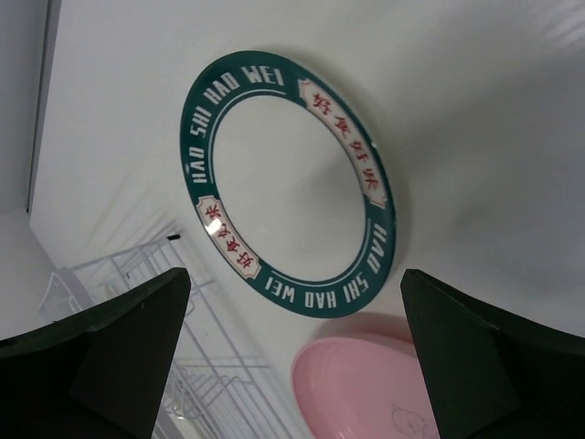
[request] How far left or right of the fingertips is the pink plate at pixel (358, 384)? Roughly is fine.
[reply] Around 5 cm to the right.
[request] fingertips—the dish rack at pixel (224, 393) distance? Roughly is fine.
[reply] About 42 cm straight-line.
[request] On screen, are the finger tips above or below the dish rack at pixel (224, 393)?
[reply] In the image, the finger tips are above the dish rack at pixel (224, 393).
